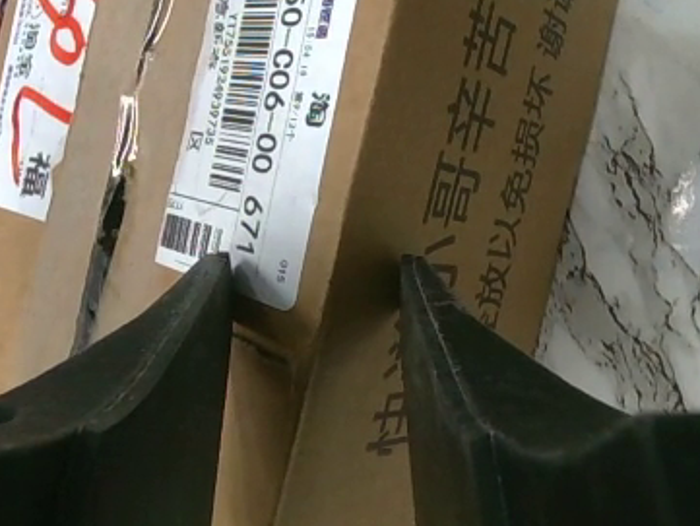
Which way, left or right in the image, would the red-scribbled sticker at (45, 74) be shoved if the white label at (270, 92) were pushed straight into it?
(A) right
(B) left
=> (B)
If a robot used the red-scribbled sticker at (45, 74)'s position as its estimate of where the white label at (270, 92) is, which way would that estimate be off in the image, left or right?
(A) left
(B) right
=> (A)
